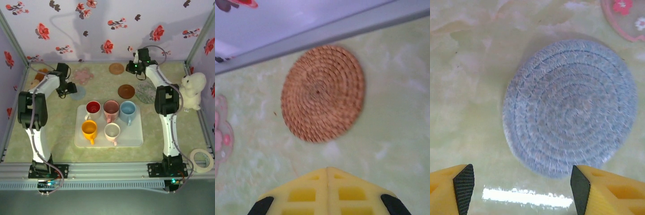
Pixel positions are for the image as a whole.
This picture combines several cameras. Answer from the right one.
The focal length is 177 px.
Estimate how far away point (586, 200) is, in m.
0.07
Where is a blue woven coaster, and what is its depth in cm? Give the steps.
Location: (570, 106)
Edge pixels: (503, 125), (635, 88)
Span in the image = √((635 - 503)² + (125 - 88)²) = 137 px
Actual span ≈ 10.6 cm
Distance from the camera = focal length × actual span / span in the image = 177 × 10.6 / 137 = 13.7 cm
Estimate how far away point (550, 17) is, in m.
0.12
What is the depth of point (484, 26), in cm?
12.1
